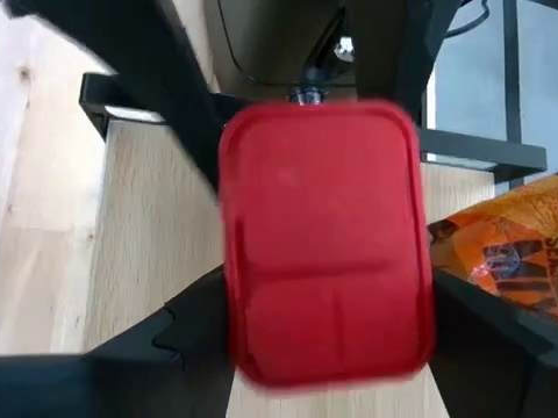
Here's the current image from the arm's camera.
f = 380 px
(1) What distance separates the spot at pixel [508, 351] from the camera, in inches?
Solution: 2.5 in
(2) What distance separates the spot at pixel [401, 98] from the camera, in inches?
Solution: 4.4 in
(3) What distance separates the spot at pixel [310, 85] from the camera, in inches?
Solution: 11.3 in
